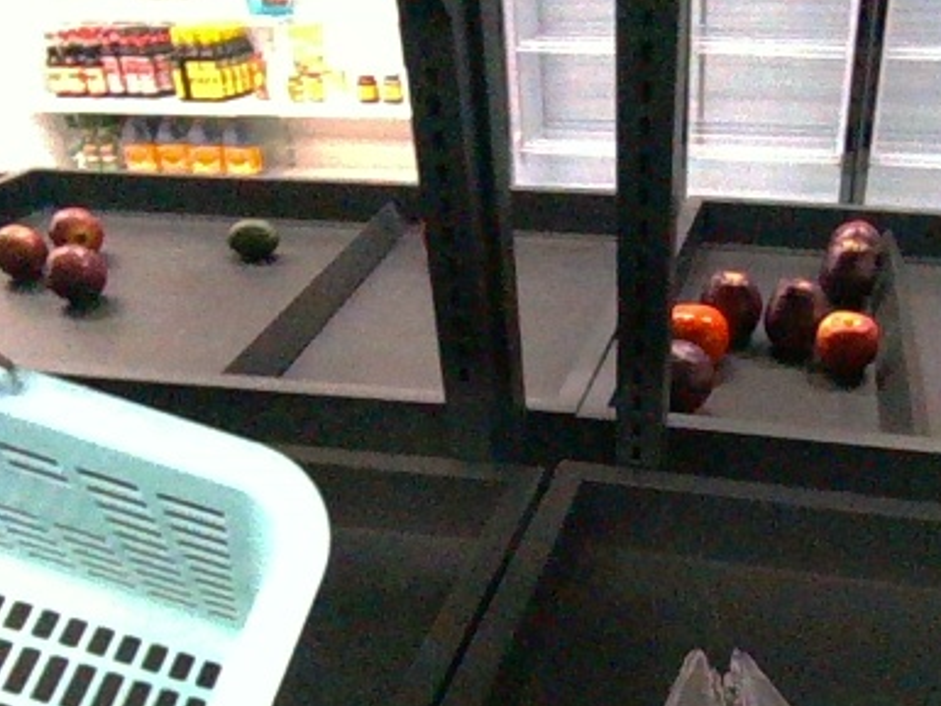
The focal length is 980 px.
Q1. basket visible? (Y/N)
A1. Y

